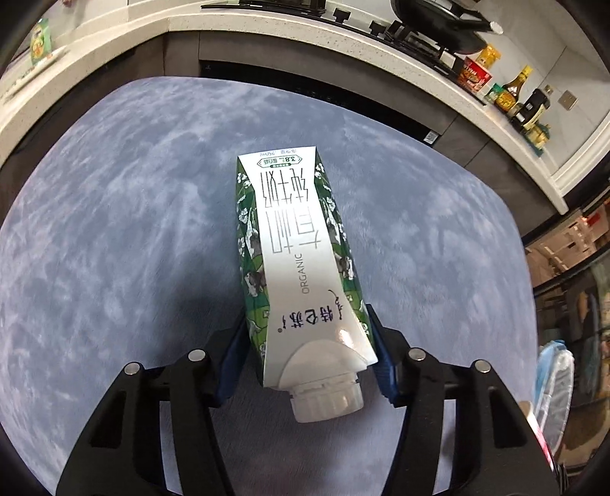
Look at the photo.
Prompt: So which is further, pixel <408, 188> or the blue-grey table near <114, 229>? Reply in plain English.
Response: Pixel <408, 188> is the farther one.

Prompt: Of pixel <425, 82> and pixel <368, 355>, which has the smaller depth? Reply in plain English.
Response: Pixel <368, 355>, I think.

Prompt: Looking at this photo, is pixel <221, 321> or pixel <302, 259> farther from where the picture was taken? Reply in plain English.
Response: Probably pixel <221, 321>.

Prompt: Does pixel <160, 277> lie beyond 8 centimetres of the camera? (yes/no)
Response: yes

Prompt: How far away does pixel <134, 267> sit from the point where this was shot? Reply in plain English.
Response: 12.2 centimetres, roughly.

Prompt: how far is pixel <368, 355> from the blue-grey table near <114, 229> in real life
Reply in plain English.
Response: Around 17.7 centimetres, point to point.

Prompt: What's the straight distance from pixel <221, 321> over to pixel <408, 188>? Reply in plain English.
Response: Around 20.2 centimetres.

